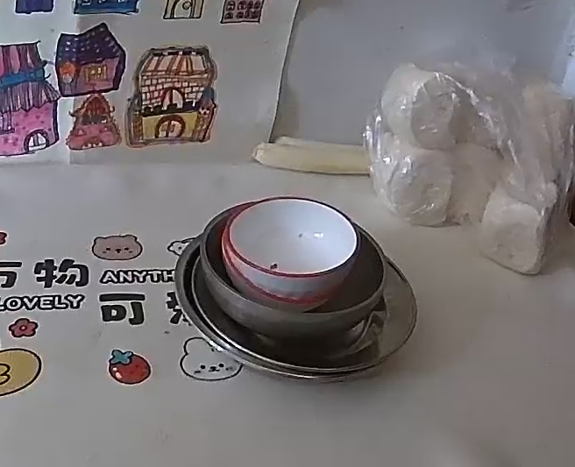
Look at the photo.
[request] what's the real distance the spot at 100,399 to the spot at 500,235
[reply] 37.3cm.
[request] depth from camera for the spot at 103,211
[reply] 53.9cm.
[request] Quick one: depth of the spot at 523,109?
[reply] 57.9cm.
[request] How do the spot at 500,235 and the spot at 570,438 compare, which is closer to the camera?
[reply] The spot at 570,438.
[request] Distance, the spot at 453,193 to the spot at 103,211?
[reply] 31.5cm.
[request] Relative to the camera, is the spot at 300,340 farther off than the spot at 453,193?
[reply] No.
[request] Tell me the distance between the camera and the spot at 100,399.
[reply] 37.8cm.
